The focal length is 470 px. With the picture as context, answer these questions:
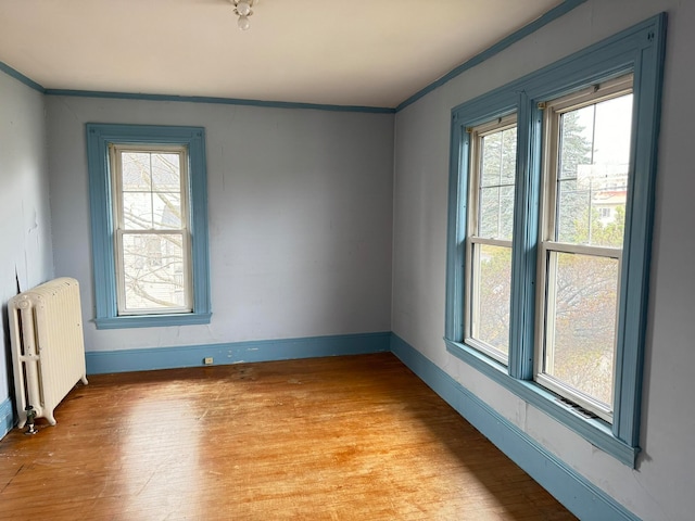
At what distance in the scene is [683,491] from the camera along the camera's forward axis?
1.82 m

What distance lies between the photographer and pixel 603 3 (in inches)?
84.0

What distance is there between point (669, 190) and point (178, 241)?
386 centimetres

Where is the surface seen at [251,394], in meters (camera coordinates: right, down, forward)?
(-0.79, 1.11, 3.89)

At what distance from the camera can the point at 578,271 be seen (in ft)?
7.99

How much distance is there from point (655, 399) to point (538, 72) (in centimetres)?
172

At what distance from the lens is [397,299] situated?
4832 mm

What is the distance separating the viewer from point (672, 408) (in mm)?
1854

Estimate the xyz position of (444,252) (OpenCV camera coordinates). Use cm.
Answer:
(77, -6, 372)

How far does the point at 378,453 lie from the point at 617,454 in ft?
4.52

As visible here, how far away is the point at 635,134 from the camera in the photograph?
1956 millimetres

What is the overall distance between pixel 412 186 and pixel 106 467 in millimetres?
3204

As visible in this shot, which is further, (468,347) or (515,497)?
(468,347)

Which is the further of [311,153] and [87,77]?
[311,153]

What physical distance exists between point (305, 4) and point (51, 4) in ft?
4.16

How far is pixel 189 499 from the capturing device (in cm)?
248

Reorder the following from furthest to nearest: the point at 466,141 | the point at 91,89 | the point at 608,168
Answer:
the point at 91,89 → the point at 466,141 → the point at 608,168

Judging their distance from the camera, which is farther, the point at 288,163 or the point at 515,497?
the point at 288,163

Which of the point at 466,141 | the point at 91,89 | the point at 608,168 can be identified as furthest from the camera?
the point at 91,89

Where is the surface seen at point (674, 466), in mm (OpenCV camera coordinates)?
(1286, 808, 1851)

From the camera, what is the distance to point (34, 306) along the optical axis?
3.19 metres

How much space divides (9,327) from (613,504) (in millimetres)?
3730

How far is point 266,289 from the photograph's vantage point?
185 inches
